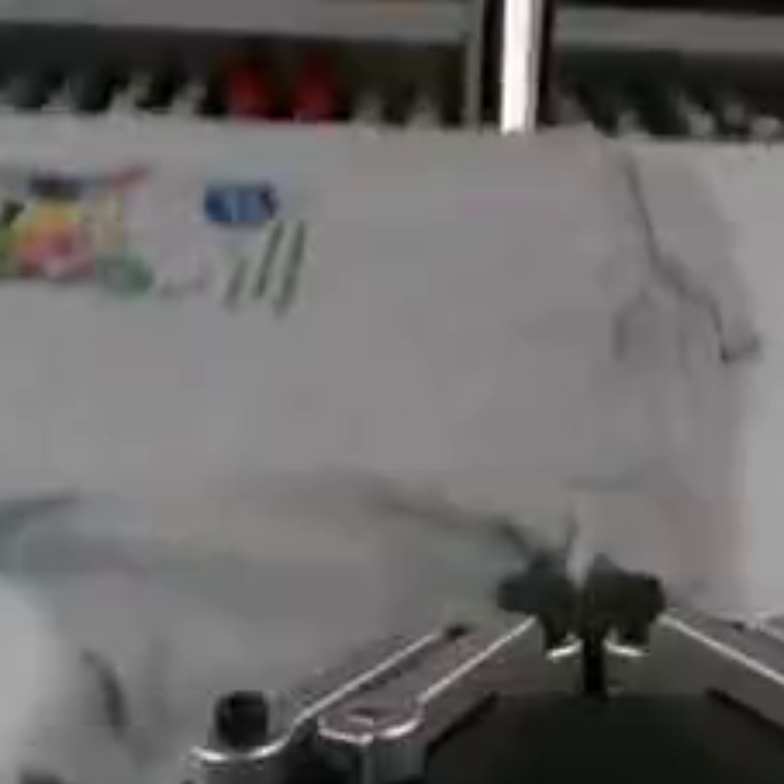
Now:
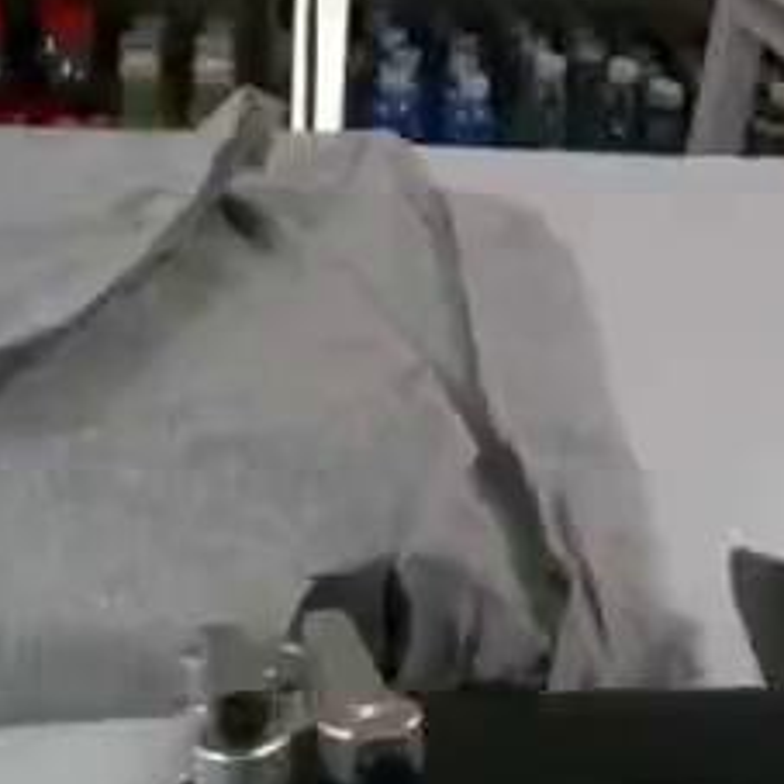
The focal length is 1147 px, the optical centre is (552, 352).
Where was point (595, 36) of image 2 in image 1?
[742, 100]
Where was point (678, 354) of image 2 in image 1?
[781, 240]
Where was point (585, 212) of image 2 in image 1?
[724, 174]
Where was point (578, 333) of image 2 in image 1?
[718, 228]
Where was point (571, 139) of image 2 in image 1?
hidden
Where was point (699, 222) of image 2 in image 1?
out of view
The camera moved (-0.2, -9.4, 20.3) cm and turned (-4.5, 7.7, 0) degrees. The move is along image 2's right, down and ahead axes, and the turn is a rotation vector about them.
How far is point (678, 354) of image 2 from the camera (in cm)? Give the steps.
Same point in image 1: (781, 240)
Lens distortion: small
With the camera's turn undone = (781, 240) rotated by (4.5, -7.7, 0) degrees = (625, 151)
Parallax in y = 151 - 354 = -203 px
Pixels from centre = 151 - 352 = -201 px
Depth = (focal length × move down - pixels from centre × move ahead) / parallax = (1147 × (-9.4) - (-201) × 20.3) / (-203) = (-10781.8 - (-4080.3)) / (-203) = -6701.5 / (-203) = 33.0 cm
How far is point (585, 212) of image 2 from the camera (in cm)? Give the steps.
Same point in image 1: (724, 174)
Lens distortion: small
With the camera's turn undone = (724, 174) rotated by (4.5, -7.7, 0) degrees = (570, 83)
Parallax in y = 83 - 212 = -129 px
Pixels from centre = 83 - 352 = -269 px
Depth = (focal length × move down - pixels from centre × move ahead) / parallax = (1147 × (-9.4) - (-269) × 20.3) / (-129) = (-10781.8 - (-5460.7)) / (-129) = -5321.1 / (-129) = 41.2 cm
